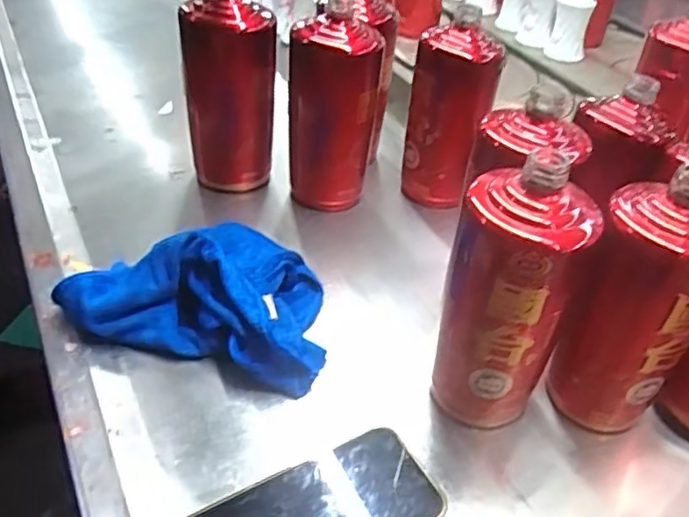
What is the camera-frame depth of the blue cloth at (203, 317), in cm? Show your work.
Edges: (56, 283), (324, 363)
True size parallel to the image plane ≈ 21.7 cm
Apparent size = √((324 - 56)² + (363 - 283)²) = 280 px
Focal length ≈ 610 px
Depth = focal length · true size / apparent size = 610 · 21.7 / 280 = 47.3 cm
